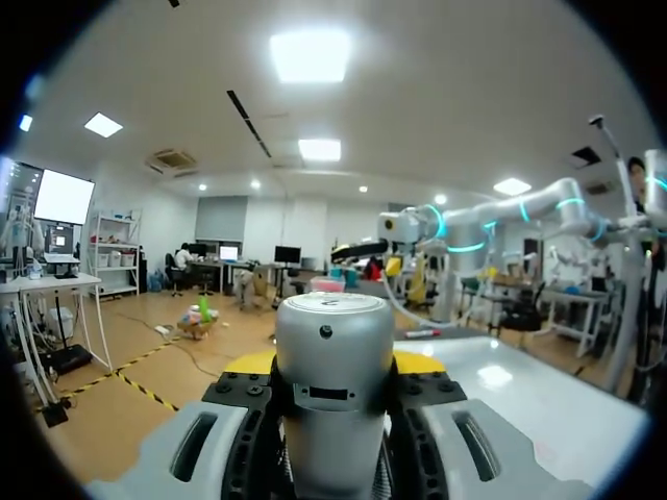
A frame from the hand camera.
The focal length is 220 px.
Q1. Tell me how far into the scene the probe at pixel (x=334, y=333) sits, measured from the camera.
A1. about 0.07 metres

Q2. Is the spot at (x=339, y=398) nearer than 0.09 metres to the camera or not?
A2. yes

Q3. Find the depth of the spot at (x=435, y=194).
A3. about 4.48 metres

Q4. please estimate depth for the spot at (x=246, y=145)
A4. about 2.84 metres

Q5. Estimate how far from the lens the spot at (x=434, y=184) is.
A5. about 4.00 metres

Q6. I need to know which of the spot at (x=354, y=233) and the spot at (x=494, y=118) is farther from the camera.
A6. the spot at (x=354, y=233)

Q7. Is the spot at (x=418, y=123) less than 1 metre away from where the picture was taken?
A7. no

